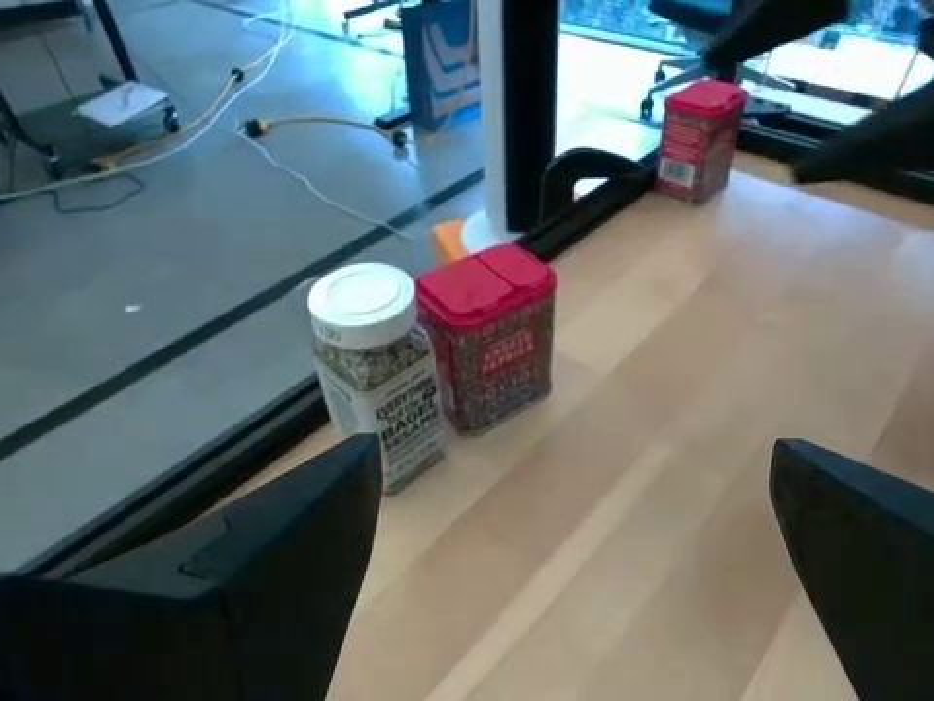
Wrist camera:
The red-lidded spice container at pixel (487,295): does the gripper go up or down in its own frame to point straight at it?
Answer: Down.
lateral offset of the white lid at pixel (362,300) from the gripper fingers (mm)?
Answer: Left 69 mm.
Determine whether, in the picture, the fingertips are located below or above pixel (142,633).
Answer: Above.
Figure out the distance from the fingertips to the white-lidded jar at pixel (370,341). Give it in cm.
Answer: 16.4 cm.
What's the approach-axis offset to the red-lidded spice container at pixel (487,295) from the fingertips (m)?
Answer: 0.200 m.
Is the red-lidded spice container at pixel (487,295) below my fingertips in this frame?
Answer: No.
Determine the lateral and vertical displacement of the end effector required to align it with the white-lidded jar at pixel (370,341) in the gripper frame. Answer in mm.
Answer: Left 65 mm and down 27 mm.
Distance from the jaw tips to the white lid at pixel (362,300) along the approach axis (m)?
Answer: 0.155 m.
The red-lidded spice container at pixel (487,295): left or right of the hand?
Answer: Left.
